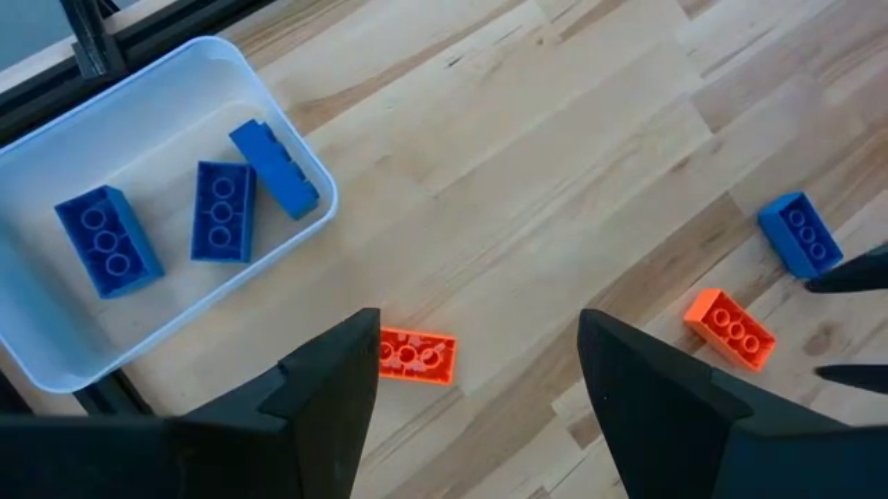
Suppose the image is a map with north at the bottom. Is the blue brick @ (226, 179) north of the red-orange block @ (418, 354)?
no
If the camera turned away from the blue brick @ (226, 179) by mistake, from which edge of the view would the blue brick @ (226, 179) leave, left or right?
left
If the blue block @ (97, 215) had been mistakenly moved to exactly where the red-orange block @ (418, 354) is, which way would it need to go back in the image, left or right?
left
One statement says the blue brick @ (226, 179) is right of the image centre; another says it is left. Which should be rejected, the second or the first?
the first
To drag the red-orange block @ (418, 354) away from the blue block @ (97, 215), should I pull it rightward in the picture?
yes
